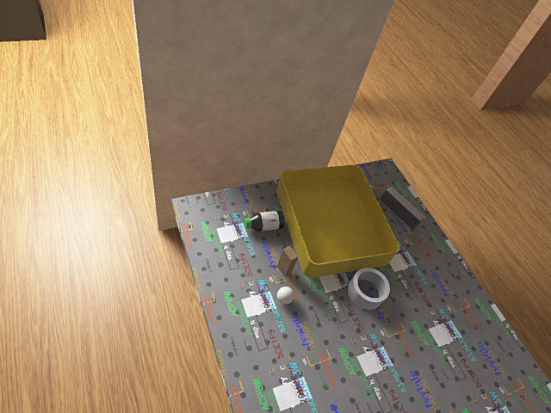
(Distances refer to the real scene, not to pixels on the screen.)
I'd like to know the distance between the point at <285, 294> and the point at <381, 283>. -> roughly 10.5 inches
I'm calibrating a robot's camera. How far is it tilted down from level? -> roughly 52 deg
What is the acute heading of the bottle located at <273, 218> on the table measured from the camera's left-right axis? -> roughly 14 deg
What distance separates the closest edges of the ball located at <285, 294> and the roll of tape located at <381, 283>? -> roughly 6.1 inches
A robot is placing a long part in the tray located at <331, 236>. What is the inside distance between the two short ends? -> roughly 12.4 inches
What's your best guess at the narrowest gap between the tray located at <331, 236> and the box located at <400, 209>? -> roughly 2.5 inches
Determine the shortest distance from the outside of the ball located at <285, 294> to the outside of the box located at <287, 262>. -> roughly 1.6 inches
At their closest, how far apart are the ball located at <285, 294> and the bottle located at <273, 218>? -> roughly 7.0 inches
